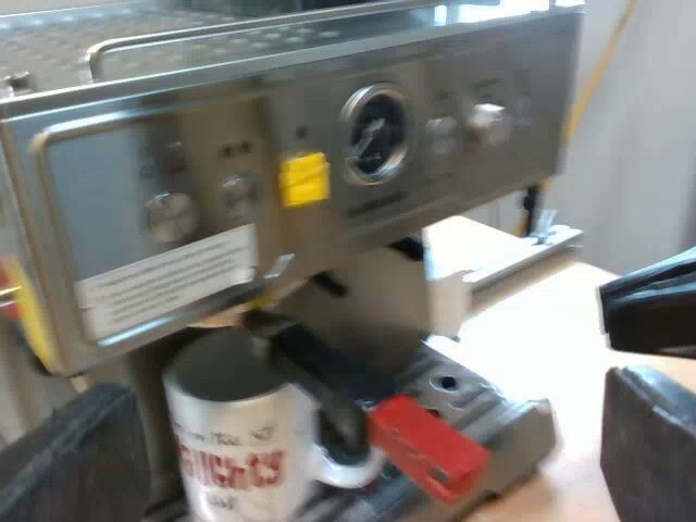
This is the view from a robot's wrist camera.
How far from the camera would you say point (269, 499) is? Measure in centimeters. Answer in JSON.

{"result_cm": 38}

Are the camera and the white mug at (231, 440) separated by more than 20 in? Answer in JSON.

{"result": false}

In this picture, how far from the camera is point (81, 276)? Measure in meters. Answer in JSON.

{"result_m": 0.23}

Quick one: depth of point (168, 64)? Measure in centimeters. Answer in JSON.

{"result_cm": 23}

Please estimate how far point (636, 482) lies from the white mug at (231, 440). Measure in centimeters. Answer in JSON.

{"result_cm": 28}

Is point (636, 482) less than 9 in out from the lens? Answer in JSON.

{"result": true}

